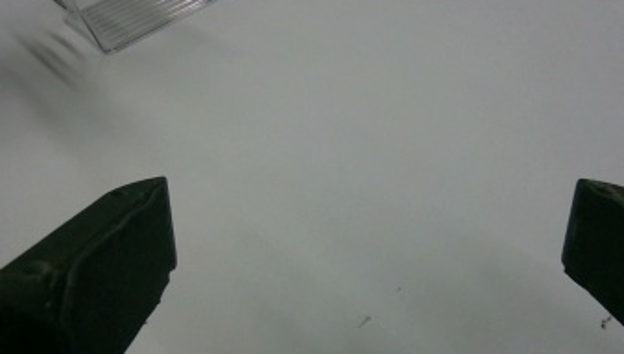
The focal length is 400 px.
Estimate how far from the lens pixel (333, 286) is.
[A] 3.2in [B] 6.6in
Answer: [B] 6.6in
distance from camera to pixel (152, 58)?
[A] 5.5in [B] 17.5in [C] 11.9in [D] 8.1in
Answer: [C] 11.9in
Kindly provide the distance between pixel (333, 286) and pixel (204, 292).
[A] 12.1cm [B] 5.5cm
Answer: [B] 5.5cm
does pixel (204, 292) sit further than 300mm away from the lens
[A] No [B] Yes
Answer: [A] No
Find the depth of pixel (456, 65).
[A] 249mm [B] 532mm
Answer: [A] 249mm
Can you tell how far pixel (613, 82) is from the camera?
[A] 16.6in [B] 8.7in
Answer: [B] 8.7in
